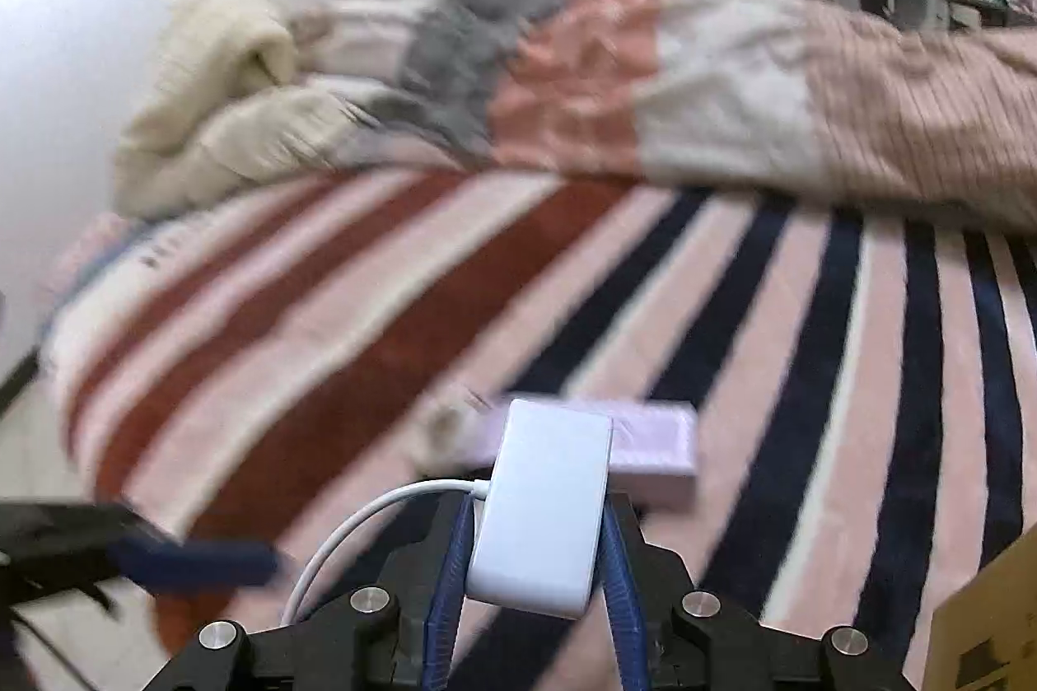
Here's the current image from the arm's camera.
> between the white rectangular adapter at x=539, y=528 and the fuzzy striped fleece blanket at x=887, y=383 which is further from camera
fuzzy striped fleece blanket
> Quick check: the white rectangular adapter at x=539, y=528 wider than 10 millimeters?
yes
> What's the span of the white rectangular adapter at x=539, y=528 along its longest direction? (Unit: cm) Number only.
5
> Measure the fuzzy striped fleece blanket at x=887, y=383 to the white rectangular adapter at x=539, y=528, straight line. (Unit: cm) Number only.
25
